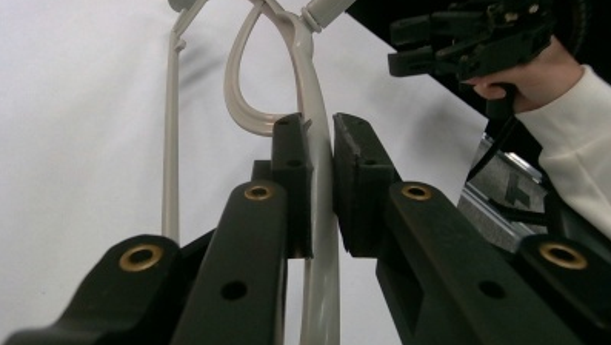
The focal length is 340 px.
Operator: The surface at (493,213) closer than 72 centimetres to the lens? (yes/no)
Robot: No.
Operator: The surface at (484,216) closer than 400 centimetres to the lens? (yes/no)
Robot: Yes.
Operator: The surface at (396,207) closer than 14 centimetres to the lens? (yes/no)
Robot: Yes.
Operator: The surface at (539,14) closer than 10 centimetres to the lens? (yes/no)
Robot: No.
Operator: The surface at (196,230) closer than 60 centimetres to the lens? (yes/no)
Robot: Yes.
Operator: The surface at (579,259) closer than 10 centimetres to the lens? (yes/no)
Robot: Yes.
